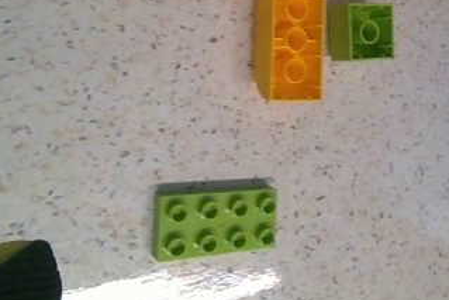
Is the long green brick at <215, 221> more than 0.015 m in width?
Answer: Yes.
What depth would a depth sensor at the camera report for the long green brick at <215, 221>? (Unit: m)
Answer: 0.27 m.
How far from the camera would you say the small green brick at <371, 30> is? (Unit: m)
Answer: 0.31 m.
